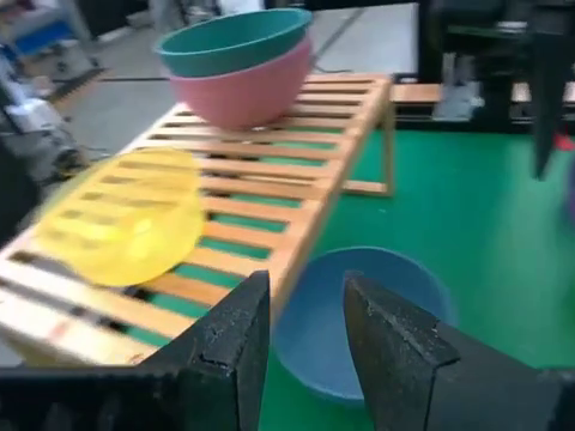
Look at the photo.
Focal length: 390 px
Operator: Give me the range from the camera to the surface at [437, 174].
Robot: It's 56.1 cm away.
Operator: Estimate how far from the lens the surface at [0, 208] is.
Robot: Depth: 211.3 cm.
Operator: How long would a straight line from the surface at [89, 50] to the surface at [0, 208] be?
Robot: About 331.3 cm.
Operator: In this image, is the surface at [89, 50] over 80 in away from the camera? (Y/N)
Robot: Y.
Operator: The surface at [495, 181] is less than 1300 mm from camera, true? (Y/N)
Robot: Y.
